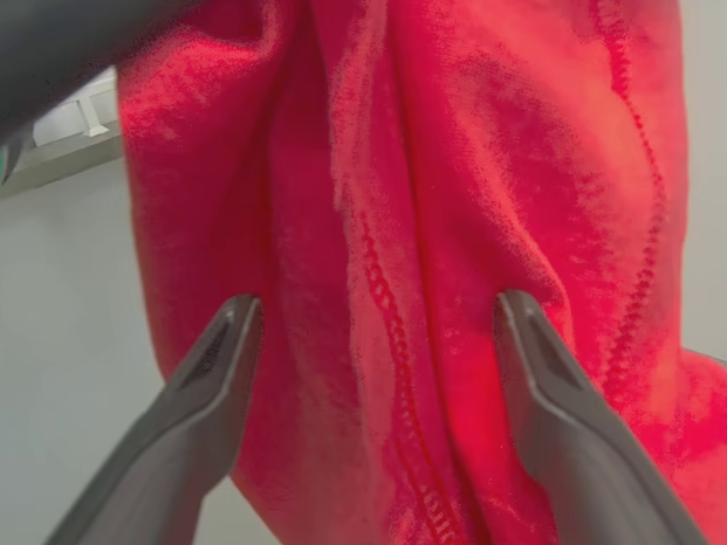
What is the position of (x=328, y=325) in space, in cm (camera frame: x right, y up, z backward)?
(-0.7, -1.0, -10.9)

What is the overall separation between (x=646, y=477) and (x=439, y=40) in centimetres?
7.0

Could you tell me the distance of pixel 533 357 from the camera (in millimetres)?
91

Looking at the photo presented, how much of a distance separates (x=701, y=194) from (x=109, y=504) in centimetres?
69.2

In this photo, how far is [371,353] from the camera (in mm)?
97

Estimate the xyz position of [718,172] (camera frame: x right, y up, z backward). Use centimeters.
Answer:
(37.7, 10.6, -60.5)

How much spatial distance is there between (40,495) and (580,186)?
0.714 meters

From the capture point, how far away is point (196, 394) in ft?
0.278

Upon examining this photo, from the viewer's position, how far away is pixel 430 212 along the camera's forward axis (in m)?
0.102

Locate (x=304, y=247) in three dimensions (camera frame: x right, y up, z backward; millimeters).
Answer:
(-11, 4, -105)

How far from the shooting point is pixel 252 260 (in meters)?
0.111

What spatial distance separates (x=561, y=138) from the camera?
0.104 metres

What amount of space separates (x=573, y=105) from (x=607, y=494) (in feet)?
0.217

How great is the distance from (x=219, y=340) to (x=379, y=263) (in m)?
0.029

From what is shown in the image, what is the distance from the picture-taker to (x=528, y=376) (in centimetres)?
8.9

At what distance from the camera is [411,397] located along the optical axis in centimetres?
10.2

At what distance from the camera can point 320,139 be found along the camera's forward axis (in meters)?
0.097
